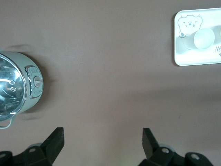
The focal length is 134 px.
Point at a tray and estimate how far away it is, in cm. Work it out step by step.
Pixel: (193, 60)
Endpoints: (197, 9), (197, 64)
Size in pixels = 64 - 9 = 55 px
Physical size: about 22.3 cm
Distance from the camera = focal length * physical size / size in pixels = 134 * 22.3 / 55 = 54.3 cm
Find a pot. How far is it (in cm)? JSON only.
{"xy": [17, 87], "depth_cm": 51.5}
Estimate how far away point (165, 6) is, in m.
0.539
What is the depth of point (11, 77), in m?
0.511
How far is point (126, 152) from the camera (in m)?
0.635
